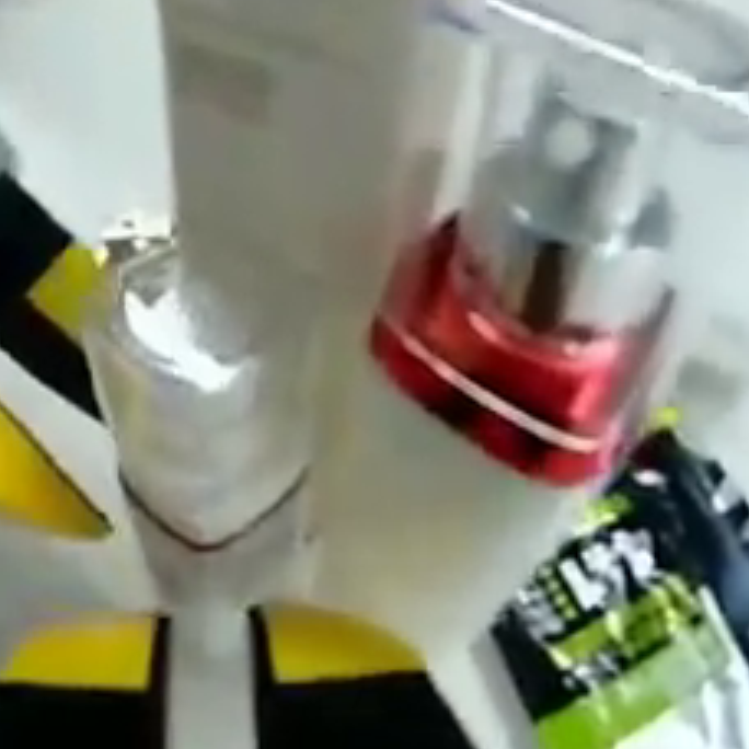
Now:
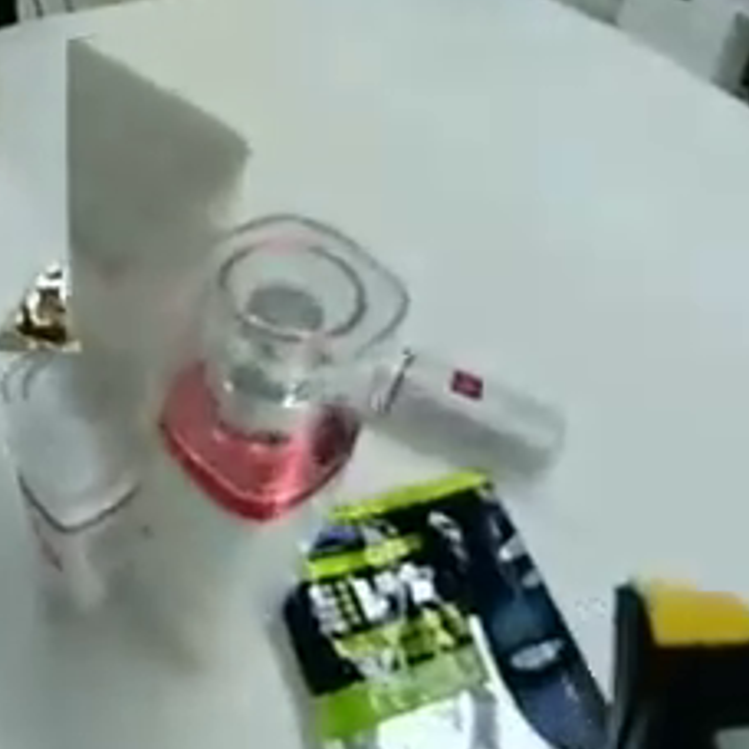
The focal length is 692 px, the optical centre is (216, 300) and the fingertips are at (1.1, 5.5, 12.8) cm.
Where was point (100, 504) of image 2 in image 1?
[258, 499]
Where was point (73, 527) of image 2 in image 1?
[212, 542]
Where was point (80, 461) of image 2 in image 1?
[230, 429]
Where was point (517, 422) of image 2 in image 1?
[713, 343]
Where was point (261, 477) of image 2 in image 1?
[561, 399]
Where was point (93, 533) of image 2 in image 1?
[239, 550]
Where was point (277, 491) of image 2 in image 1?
[591, 418]
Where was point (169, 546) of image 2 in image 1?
[357, 549]
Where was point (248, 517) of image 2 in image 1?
[531, 467]
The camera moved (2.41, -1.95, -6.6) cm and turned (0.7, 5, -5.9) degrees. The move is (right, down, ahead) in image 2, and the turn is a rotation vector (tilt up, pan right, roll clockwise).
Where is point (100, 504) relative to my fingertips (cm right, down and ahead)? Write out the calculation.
Match in image 1: (258, 499)
Lens distortion: small
Corrected for the turn = (258, 499) rotated by (-0.7, -5, 5.9) degrees = (177, 508)
Parallax in x = 177 - 100 = 77 px
Pixels from centre = 177 - 216 = -39 px
Depth = (focal length * move right - pixels from centre * move ahead) / parallax = (692 * 2.41 - (-39) * (-6.6)) / 77 = (1667.72 - 257.4) / 77 = 1410.32 / 77 = 18.3 cm
Right of the camera ≈ -3.2 cm
Down from the camera ≈ 5.6 cm
Offset = (right, down, depth) - fingertips = (-3.2, 5.6, 18.3) - (1.1, 5.5, 12.8) = (-4.3, 0.1, 5.5) cm
Between the fingers? no
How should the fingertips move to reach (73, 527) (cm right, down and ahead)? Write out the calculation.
Match in image 1: (212, 542)
Lens distortion: too large to triangulate
Estimated depth ≈ 17.5 cm
Right of the camera ≈ -3.8 cm
Down from the camera ≈ 6.1 cm
Offset = (right, down, depth) - fingertips = (-3.8, 6.1, 17.5) - (1.1, 5.5, 12.8) = (-4.9, 0.6, 4.7) cm
Between the fingers? no
